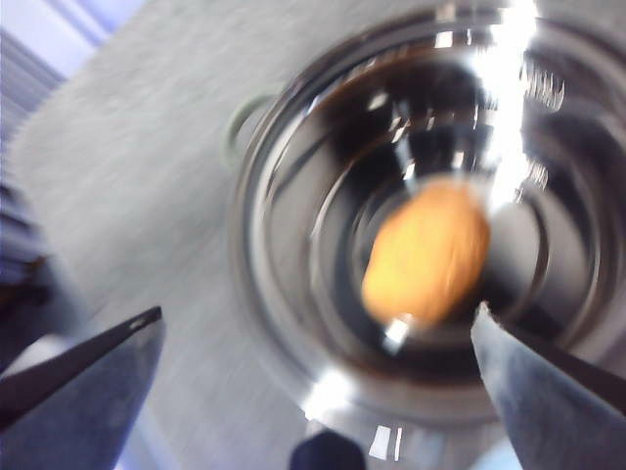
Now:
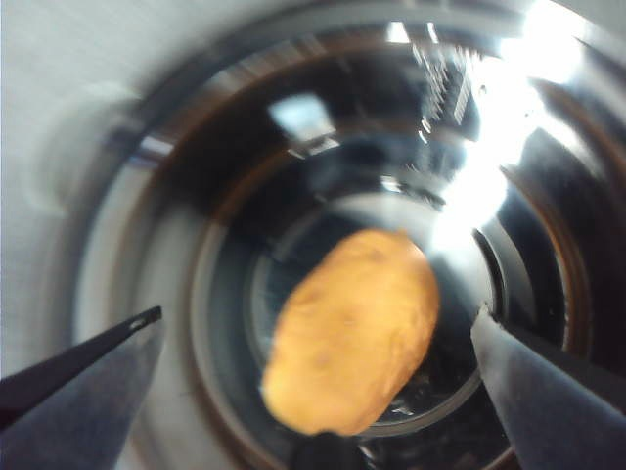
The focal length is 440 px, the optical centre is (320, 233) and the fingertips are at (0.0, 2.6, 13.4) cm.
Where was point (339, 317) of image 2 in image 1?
[415, 239]
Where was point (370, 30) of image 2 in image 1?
[424, 41]
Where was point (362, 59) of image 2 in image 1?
[424, 63]
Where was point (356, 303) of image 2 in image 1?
[427, 230]
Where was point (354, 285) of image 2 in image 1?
[426, 221]
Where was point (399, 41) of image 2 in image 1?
[444, 47]
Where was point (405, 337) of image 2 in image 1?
[461, 250]
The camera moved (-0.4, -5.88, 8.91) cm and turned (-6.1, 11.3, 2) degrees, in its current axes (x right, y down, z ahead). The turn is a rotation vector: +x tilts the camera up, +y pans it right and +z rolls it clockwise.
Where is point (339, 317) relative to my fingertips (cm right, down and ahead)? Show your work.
In image 1: (415, 239)
Lens distortion: small
With the camera's turn undone = (415, 239) rotated by (6.1, -11.3, -2) degrees = (326, 191)
Parallax in y = 191 - 317 = -126 px
Pixels from centre = 191 - 233 = -42 px
Depth = (focal length * move down - pixels from centre * move ahead) / parallax = (440 * (-5.88) - (-42) * 8.91) / (-126) = (-2587.2 - (-374.22)) / (-126) = -2212.98 / (-126) = 17.6 cm
Right of the camera = (x - centre x) * depth / focal length = (339 - 320) * 17.6 / 440 = 0.8 cm
Down from the camera = (y - centre y) * depth / focal length = (317 - 233) * 17.6 / 440 = 3.4 cm
Offset = (right, down, depth) - fingertips = (0.8, 3.4, 17.6) - (0.0, 2.6, 13.4) = (0.8, 0.8, 4.2) cm
Between the fingers? no
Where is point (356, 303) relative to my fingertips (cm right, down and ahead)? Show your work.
In image 1: (427, 230)
Lens distortion: small
With the camera's turn undone = (427, 230) rotated by (6.1, -11.3, -2) degrees = (338, 181)
Parallax in y = 181 - 303 = -122 px
Pixels from centre = 181 - 233 = -52 px
Depth = (focal length * move down - pixels from centre * move ahead) / parallax = (440 * (-5.88) - (-52) * 8.91) / (-122) = (-2587.2 - (-463.32)) / (-122) = -2123.88 / (-122) = 17.4 cm
Right of the camera = (x - centre x) * depth / focal length = (356 - 320) * 17.4 / 440 = 1.4 cm
Down from the camera = (y - centre y) * depth / focal length = (303 - 233) * 17.4 / 440 = 2.8 cm
Offset = (right, down, depth) - fingertips = (1.4, 2.8, 17.4) - (0.0, 2.6, 13.4) = (1.4, 0.2, 4.0) cm
Between the fingers? no
